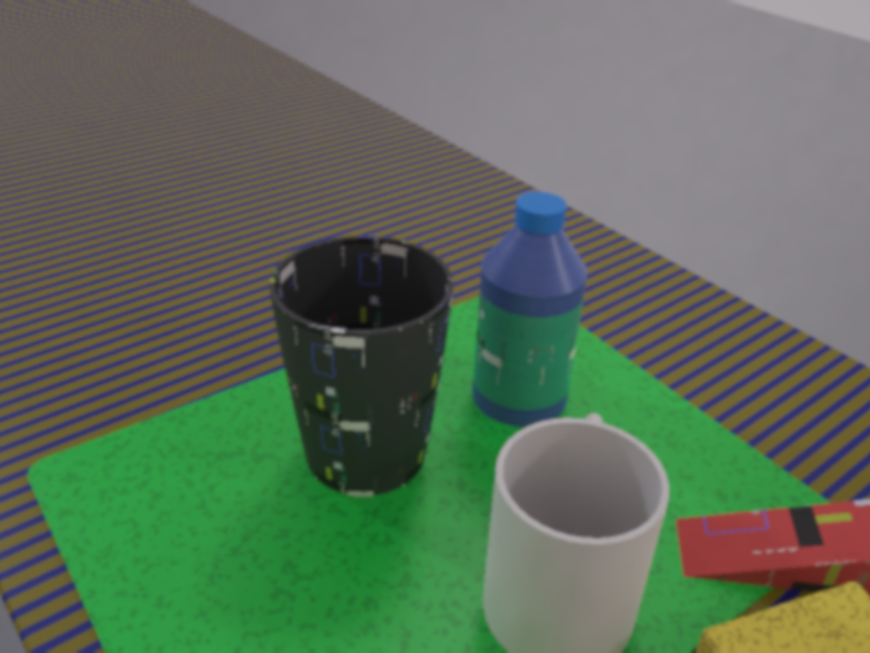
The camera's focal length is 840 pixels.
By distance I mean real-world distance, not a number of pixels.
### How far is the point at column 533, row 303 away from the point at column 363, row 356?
4.8 inches.

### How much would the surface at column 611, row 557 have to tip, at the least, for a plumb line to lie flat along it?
0 deg.

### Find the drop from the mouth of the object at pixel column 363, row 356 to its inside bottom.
4.9 inches.

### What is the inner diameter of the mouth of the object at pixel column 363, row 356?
3.7 inches.

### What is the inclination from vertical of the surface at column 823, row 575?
0 deg.

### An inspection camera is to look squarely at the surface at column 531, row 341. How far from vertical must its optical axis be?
90 deg.

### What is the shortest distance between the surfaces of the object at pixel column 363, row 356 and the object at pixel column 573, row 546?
2.7 inches.

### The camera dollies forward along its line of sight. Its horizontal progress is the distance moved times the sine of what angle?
55 deg.

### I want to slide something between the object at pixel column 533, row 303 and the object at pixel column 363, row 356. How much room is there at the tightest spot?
1.4 inches.

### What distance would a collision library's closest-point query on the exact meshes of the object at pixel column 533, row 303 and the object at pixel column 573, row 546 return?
2.7 inches.

